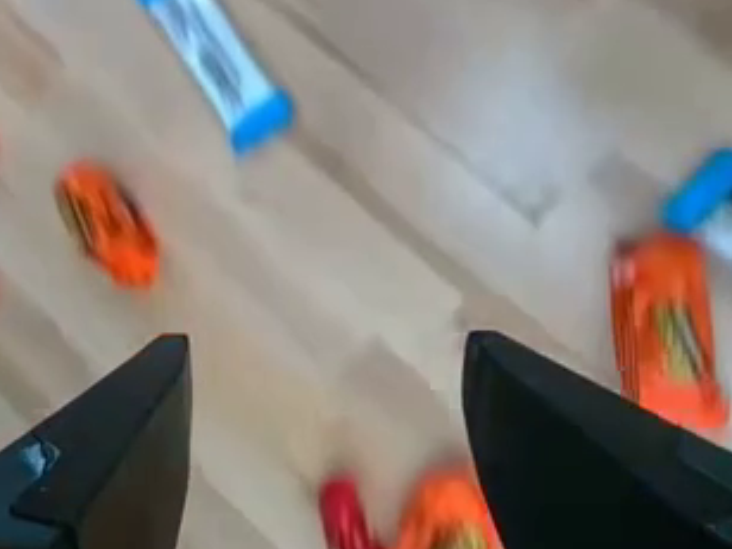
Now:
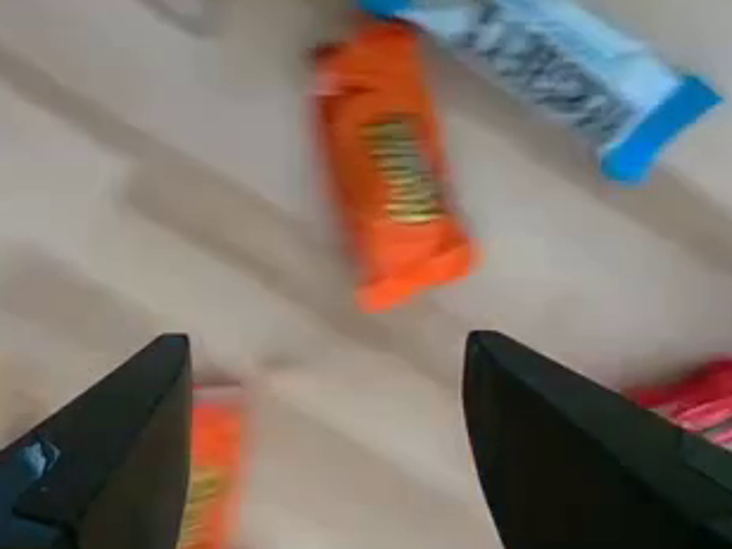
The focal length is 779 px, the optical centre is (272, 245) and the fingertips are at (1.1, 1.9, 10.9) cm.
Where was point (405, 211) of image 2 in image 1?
[676, 372]
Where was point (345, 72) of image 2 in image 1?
[642, 263]
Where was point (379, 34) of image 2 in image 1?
[673, 241]
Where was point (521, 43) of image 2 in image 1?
out of view
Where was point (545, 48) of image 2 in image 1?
out of view
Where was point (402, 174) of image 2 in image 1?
[677, 344]
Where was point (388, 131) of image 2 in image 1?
[670, 311]
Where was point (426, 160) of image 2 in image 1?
[699, 338]
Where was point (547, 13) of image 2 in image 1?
out of view
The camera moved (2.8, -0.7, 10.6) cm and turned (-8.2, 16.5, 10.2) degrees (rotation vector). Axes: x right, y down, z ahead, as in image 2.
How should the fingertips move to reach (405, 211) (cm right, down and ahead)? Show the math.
In image 1: (676, 372)
Lens distortion: small, but the shift is too small to rely on once the turn is undone
Depth ~ 21.4 cm
Right of the camera = (x - centre x) * depth / focal length = (405 - 272) * 21.4 / 779 = 3.7 cm
Down from the camera = (y - centre y) * depth / focal length = (211 - 245) * 21.4 / 779 = -0.9 cm
Offset = (right, down, depth) - fingertips = (3.7, -0.9, 21.4) - (1.1, 1.9, 10.9) = (2.6, -2.8, 10.5) cm
Is that point where the fingertips would close? no
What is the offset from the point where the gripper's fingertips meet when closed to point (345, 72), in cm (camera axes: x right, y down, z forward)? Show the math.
In image 1: (642, 263)
Lens distortion: too large to triangulate
Depth ~ 20.5 cm
Right of the camera = (x - centre x) * depth / focal length = (345 - 272) * 20.5 / 779 = 1.9 cm
Down from the camera = (y - centre y) * depth / focal length = (72 - 245) * 20.5 / 779 = -4.6 cm
Offset = (right, down, depth) - fingertips = (1.9, -4.6, 20.5) - (1.1, 1.9, 10.9) = (0.8, -6.5, 9.6) cm
Is that point where the fingertips would close? no
